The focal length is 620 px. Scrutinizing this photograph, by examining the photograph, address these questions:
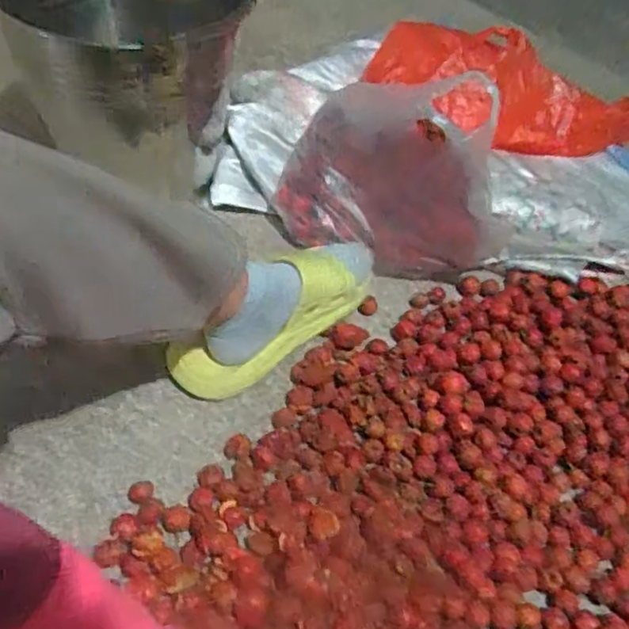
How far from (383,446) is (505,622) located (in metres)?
0.18

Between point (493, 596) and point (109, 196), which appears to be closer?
point (109, 196)

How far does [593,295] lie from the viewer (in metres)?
0.75

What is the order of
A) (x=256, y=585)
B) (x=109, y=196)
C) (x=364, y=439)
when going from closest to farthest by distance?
(x=109, y=196) < (x=256, y=585) < (x=364, y=439)

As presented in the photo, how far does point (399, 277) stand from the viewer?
747 mm

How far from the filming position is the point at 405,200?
0.70 meters

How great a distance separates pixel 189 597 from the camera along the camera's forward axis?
0.49 metres

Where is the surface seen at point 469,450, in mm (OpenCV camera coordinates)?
(150, 132, 603)

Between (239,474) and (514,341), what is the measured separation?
33.4cm

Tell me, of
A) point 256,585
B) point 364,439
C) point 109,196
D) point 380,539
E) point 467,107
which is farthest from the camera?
point 467,107

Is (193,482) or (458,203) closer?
(193,482)

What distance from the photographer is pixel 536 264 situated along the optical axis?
0.76m

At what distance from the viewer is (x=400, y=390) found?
64.4 centimetres

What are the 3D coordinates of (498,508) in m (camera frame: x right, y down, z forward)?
(0.169, 0.179, 0.570)

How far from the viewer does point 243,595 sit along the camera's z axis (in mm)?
482

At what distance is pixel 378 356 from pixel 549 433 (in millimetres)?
189

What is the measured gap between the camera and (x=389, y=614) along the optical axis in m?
0.50

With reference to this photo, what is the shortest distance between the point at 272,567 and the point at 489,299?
1.300 ft

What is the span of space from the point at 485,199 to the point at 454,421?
0.790ft

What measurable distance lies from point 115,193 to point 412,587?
389 mm

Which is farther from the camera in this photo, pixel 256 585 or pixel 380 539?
pixel 380 539

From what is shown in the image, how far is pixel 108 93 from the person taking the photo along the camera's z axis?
62.0 cm

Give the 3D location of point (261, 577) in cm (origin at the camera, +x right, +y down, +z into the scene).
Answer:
(-4.3, 21.1, 49.9)
